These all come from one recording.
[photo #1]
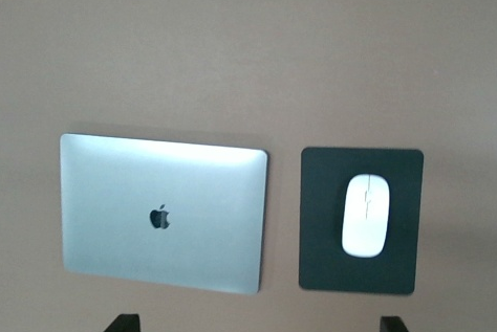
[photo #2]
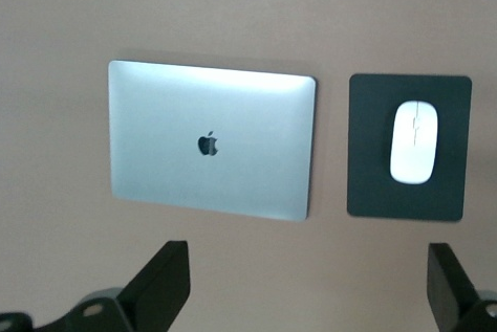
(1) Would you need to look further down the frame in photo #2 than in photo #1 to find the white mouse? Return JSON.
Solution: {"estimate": "no"}
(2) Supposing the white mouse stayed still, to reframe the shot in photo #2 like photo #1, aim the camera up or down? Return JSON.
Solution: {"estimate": "up"}
